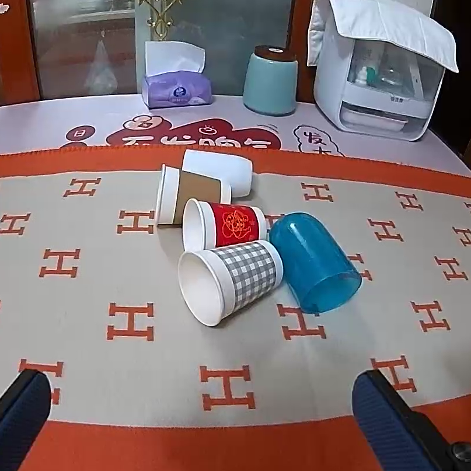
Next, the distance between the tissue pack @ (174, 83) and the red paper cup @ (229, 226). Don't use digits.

Four hundred sixty millimetres.

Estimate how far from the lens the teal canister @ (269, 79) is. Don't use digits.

Six hundred thirty-five millimetres.

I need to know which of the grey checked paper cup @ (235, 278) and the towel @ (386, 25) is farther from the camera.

The towel.

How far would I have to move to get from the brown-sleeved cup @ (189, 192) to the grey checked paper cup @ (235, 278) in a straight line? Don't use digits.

One hundred thirty-five millimetres.

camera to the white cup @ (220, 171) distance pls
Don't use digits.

Four hundred forty-six millimetres.

